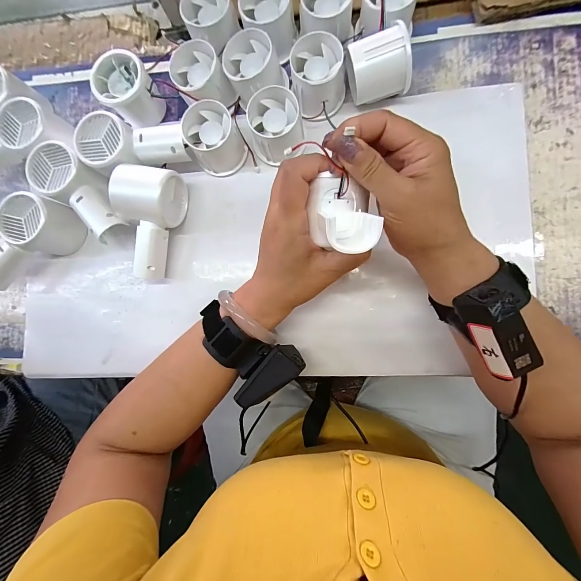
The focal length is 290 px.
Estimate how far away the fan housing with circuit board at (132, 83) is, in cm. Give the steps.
Opposite edges: (108, 51), (152, 126)
Real size ≈ 9.5 cm
Size in pixels = √((152 - 108)² + (126 - 51)²) = 87 px
Depth = focal length · real size / size in pixels = 290 · 9.5 / 87 = 31.7 cm
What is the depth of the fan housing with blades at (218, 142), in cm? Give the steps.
Opposite edges: (195, 102), (231, 175)
Real size ≈ 8.5 cm
Size in pixels = √((231 - 195)² + (175 - 102)²) = 81 px
Depth = focal length · real size / size in pixels = 290 · 8.5 / 81 = 30.4 cm
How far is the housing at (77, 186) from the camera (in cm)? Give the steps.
Opposite edges: (27, 156), (129, 232)
Real size ≈ 13.8 cm
Size in pixels = √((129 - 27)² + (232 - 156)²) = 127 px
Depth = focal length · real size / size in pixels = 290 · 13.8 / 127 = 31.5 cm
